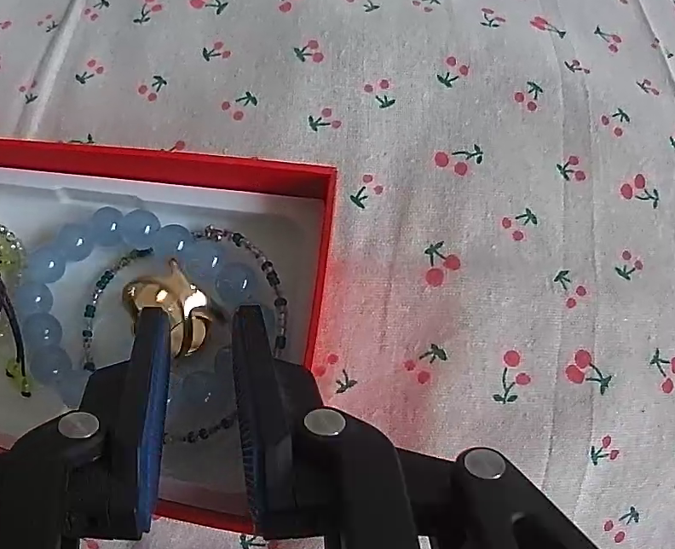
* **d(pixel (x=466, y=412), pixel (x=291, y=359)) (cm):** 6.7
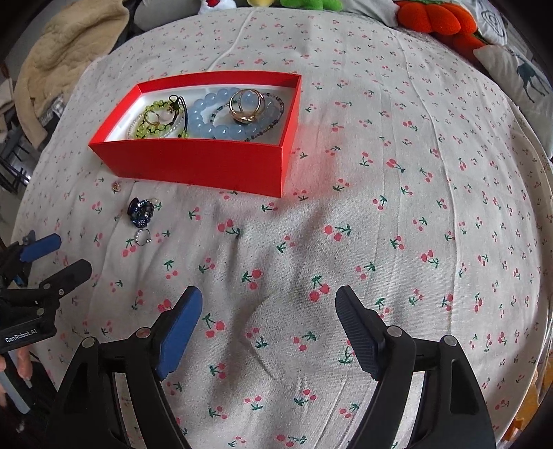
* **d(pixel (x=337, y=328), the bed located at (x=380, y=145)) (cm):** 16.4
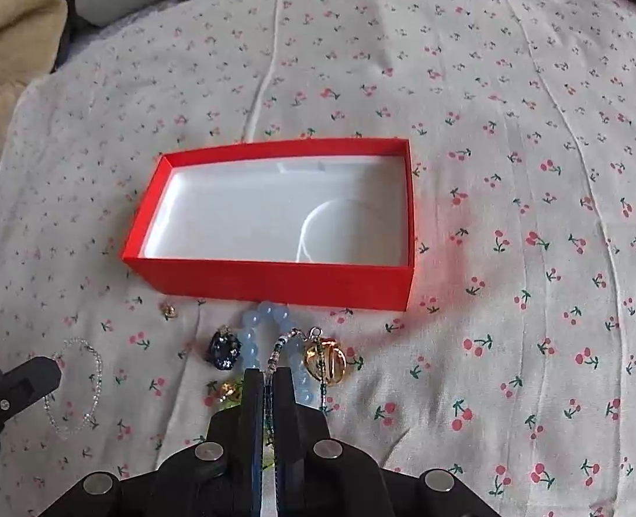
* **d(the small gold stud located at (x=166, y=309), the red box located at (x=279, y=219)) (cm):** 10.7
